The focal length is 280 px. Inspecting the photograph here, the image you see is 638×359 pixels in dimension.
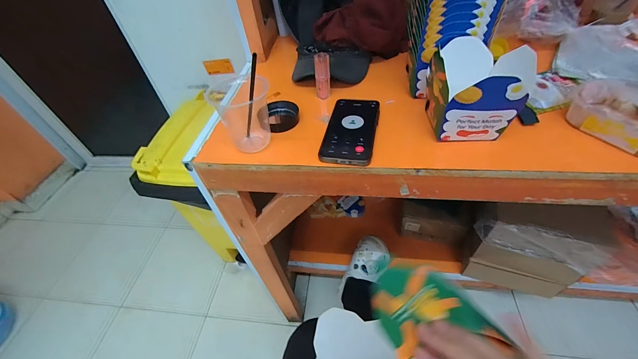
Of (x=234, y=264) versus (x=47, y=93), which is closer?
(x=234, y=264)

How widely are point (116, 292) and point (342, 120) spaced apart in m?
1.306

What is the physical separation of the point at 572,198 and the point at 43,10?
2.204 meters

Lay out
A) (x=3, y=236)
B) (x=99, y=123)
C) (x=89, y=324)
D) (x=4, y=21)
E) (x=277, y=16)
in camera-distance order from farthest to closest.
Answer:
(x=99, y=123), (x=3, y=236), (x=4, y=21), (x=89, y=324), (x=277, y=16)

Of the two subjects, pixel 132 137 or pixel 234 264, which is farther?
pixel 132 137

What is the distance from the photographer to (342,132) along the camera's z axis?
0.448 m

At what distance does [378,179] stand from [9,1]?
6.364ft

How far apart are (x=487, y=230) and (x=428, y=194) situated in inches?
18.63

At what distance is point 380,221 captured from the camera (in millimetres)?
1077

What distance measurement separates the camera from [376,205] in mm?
1084

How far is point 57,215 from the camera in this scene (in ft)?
4.937

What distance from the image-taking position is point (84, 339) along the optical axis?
1090 mm

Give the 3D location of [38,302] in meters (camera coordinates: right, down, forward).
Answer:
(-1.166, 0.512, 1.147)

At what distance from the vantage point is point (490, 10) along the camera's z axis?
38.0 centimetres

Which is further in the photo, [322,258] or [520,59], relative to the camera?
[322,258]

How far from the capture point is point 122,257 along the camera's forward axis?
51.45 inches

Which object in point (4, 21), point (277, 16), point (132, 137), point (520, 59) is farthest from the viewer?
point (132, 137)

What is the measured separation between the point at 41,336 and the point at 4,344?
0.144 meters

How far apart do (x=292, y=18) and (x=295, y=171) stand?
0.452 meters

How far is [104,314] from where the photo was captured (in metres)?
1.137

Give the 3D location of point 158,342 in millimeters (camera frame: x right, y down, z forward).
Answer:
(-644, 656, 1107)

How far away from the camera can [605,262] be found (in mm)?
662

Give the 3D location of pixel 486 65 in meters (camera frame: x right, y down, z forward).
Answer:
(0.258, -0.176, 0.427)
